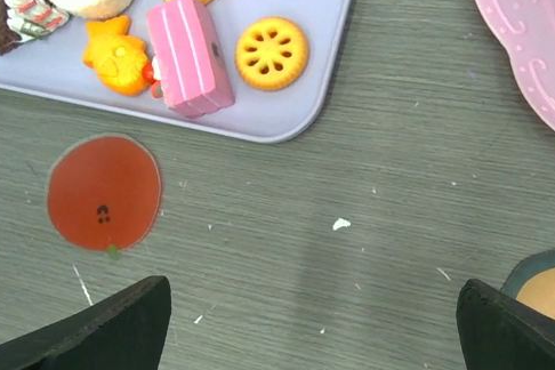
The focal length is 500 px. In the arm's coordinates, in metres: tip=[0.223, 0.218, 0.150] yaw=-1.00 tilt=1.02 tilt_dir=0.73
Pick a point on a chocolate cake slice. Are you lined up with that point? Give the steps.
Chocolate cake slice: at (24, 17)
Going straight down, the gripper lands at: (373, 290)
Gap right in the image ≈ -0.220 m
Gap up in the image ≈ 0.176 m
Image right, in the arm's axes = (cos(yaw), sin(yaw)) = (cos(-1.00), sin(-1.00)) = (0.540, -0.841)
Image up, in the arm's axes = (-sin(yaw), cos(yaw)) = (0.841, 0.540)
Move = gap right × image right + gap up × image up = -0.220 × (0.540, -0.841) + 0.176 × (0.841, 0.540) = (0.029, 0.280) m
Goal = tip + move = (0.223, 0.218) + (0.029, 0.280) = (0.252, 0.498) m
Distance to move = √(0.029² + 0.280²) = 0.281 m
Lined up (within 0.02 m)? 0.281 ≥ 0.02, so no
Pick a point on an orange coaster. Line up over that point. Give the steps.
Orange coaster: at (105, 190)
Going straight down, the gripper lands at: (373, 290)
Gap right in the image ≈ -0.177 m
Gap up in the image ≈ 0.065 m
Image right, in the arm's axes = (cos(yaw), sin(yaw)) = (cos(-1.00), sin(-1.00)) = (0.540, -0.841)
Image up, in the arm's axes = (-sin(yaw), cos(yaw)) = (0.841, 0.540)
Move = gap right × image right + gap up × image up = -0.177 × (0.540, -0.841) + 0.065 × (0.841, 0.540) = (-0.041, 0.184) m
Goal = tip + move = (0.223, 0.218) + (-0.041, 0.184) = (0.182, 0.402) m
Distance to move = √((-0.041)² + 0.184²) = 0.189 m
Already lined up (within 0.02 m)? 0.189 ≥ 0.02, so no
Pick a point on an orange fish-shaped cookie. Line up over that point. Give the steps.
Orange fish-shaped cookie: at (114, 57)
Going straight down, the gripper lands at: (373, 290)
Gap right in the image ≈ -0.159 m
Gap up in the image ≈ 0.146 m
Image right, in the arm's axes = (cos(yaw), sin(yaw)) = (cos(-1.00), sin(-1.00)) = (0.540, -0.841)
Image up, in the arm's axes = (-sin(yaw), cos(yaw)) = (0.841, 0.540)
Move = gap right × image right + gap up × image up = -0.159 × (0.540, -0.841) + 0.146 × (0.841, 0.540) = (0.037, 0.213) m
Goal = tip + move = (0.223, 0.218) + (0.037, 0.213) = (0.260, 0.431) m
Distance to move = √(0.037² + 0.213²) = 0.216 m
Already lined up (within 0.02 m)? 0.216 ≥ 0.02, so no
